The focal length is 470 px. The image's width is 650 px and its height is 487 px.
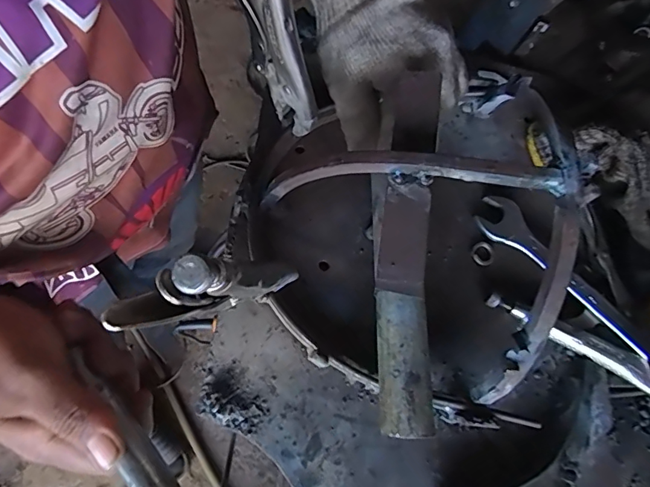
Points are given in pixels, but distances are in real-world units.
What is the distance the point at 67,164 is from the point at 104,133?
0.024 metres

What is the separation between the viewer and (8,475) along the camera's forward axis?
1006mm

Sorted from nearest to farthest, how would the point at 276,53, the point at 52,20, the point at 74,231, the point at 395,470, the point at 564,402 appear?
the point at 52,20
the point at 74,231
the point at 276,53
the point at 395,470
the point at 564,402

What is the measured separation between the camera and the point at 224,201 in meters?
1.248

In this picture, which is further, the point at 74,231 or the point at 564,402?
the point at 564,402

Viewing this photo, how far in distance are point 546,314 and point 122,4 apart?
0.273 metres

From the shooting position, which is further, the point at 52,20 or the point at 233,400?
the point at 233,400

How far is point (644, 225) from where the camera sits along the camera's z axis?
37.3 cm

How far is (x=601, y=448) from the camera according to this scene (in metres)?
0.360

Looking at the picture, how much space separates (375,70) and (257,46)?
0.269 ft

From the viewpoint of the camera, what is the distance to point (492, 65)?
0.440 m

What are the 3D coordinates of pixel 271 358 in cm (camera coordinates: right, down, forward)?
(-3.8, 8.1, 33.1)

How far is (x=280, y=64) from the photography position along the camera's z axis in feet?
0.990

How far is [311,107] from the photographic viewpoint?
1.079 feet

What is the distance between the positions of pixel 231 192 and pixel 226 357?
97.0 centimetres

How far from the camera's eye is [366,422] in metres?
0.330

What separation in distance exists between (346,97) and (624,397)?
0.323 meters

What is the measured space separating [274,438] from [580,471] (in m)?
0.221

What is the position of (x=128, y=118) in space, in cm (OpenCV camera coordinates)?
(-10.3, -6.6, 24.0)

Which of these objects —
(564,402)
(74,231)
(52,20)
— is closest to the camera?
(52,20)

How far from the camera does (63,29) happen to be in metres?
0.194

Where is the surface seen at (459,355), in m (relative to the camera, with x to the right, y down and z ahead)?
(0.099, 0.083, 0.358)

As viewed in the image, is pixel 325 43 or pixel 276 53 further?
pixel 325 43
